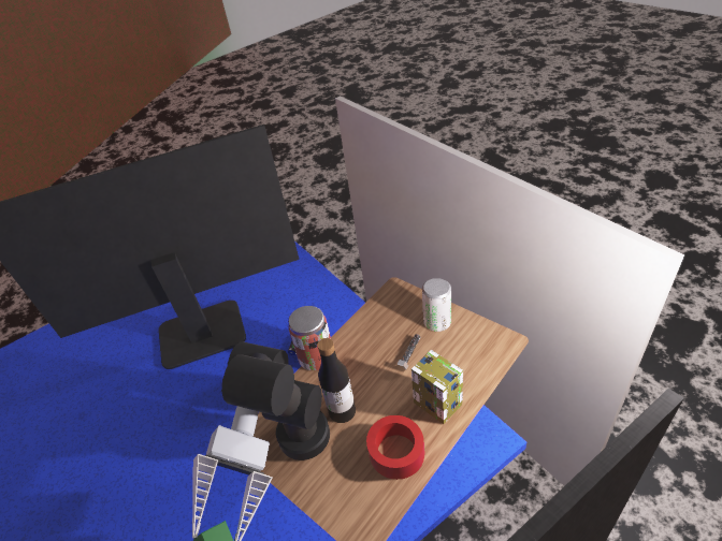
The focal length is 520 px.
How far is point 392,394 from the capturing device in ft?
3.764

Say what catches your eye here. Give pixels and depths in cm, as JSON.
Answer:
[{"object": "bottle", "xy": [335, 383], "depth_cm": 101.3}, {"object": "bolt", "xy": [407, 354], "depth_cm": 119.8}, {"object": "monitor", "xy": [148, 240], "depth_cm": 111.1}]

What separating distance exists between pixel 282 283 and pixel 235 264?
23.2cm

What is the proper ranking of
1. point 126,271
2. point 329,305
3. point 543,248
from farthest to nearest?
point 329,305 → point 543,248 → point 126,271

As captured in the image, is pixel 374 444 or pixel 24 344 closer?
pixel 374 444

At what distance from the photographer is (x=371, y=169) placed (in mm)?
1721

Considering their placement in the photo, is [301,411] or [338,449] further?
[338,449]

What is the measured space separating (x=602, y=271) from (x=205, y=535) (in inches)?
36.74

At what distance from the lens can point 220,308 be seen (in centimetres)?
138.8

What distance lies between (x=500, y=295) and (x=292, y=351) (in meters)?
0.624

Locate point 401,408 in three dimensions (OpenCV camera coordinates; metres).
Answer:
(0.085, 0.296, 1.120)

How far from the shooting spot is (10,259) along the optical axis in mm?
1022

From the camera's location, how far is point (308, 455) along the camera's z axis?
1.042m

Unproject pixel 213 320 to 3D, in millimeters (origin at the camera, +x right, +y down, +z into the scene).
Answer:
(-394, 133, 1359)

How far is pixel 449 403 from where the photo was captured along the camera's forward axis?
1052 millimetres

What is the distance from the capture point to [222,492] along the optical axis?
102.2 cm

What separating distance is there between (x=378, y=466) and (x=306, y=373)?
302 millimetres

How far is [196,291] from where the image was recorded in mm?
1242
